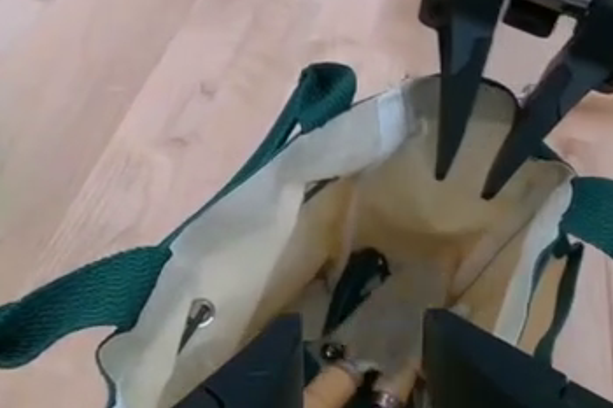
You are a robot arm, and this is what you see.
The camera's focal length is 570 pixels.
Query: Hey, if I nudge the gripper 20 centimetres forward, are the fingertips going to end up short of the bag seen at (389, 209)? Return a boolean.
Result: False
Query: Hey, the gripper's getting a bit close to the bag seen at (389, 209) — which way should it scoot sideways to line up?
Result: Right
